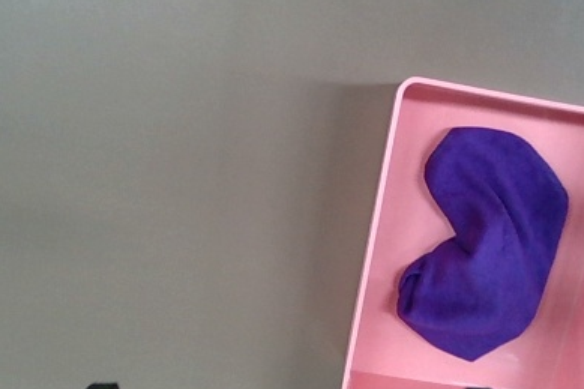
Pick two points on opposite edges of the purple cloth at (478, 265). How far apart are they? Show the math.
Physical span ≈ 22.7 cm
Endpoints: (458, 356), (508, 133)
Apparent span = √((508 − 458)² + (356 − 133)²) = 229 px
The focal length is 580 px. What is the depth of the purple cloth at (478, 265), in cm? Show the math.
Distance = focal length × physical span ÷ apparent span = 580 × 22.7 ÷ 229 = 57.5 cm
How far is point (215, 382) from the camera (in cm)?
61.4
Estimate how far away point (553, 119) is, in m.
0.55
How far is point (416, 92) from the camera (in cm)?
54.0
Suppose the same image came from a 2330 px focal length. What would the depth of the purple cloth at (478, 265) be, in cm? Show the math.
Distance = focal length × physical span ÷ apparent span = 2330 × 22.7 ÷ 229 = 231.0 cm
